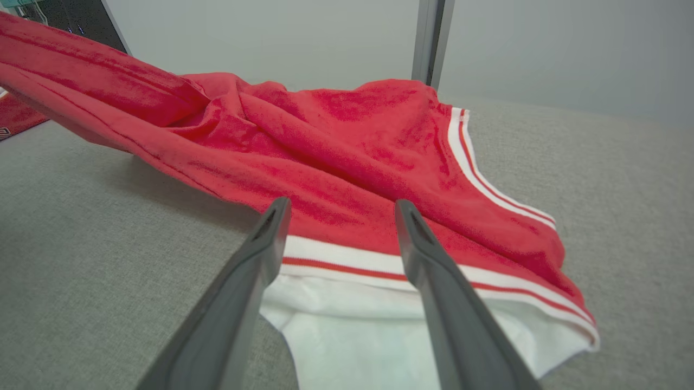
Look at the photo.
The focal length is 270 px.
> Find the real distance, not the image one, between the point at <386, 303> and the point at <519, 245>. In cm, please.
7.7cm
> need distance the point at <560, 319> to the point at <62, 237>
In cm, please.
30.9cm
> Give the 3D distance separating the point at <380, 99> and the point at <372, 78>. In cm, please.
44.4cm
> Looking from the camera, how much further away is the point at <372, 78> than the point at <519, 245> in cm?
51.5cm
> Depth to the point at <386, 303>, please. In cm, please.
13.3cm
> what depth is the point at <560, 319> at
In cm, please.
11.6cm
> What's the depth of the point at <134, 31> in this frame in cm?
83.2cm
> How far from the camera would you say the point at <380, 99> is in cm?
25.5cm
